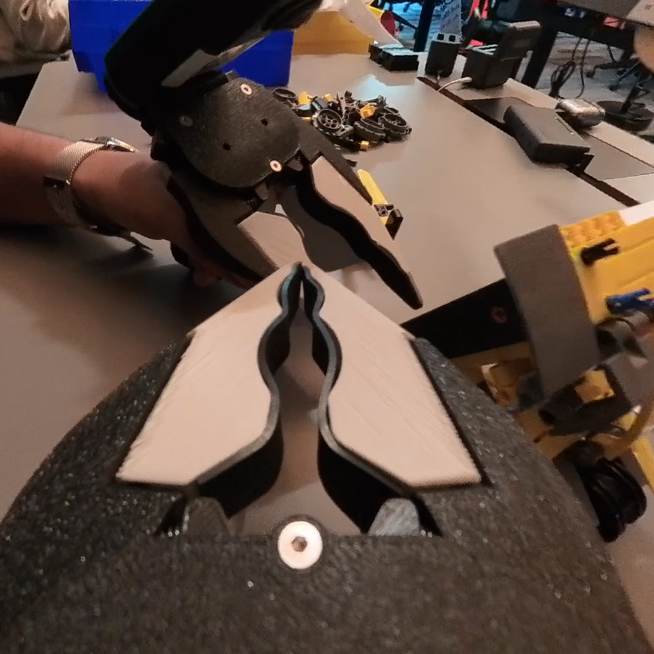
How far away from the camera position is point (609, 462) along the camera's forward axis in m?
0.167

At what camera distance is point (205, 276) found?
0.787 ft

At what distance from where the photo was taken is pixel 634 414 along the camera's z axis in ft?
0.443

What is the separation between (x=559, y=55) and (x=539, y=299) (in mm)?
4705

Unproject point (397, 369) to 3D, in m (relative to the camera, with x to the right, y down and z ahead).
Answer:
(0.016, 0.009, 0.089)

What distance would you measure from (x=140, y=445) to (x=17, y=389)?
185mm

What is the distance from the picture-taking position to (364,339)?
97mm

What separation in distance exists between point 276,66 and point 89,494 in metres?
0.621

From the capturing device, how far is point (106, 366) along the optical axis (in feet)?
0.700

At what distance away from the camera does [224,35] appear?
0.121 metres

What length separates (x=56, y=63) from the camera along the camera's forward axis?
0.552 meters

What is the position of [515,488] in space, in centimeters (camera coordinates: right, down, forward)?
(3.1, 2.6, 6.7)

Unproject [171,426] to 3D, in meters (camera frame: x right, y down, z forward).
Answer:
(-0.030, 0.019, 0.073)

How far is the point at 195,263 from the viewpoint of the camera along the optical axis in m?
0.240

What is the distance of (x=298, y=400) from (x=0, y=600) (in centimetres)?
16.3

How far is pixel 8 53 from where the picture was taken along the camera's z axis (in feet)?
2.583
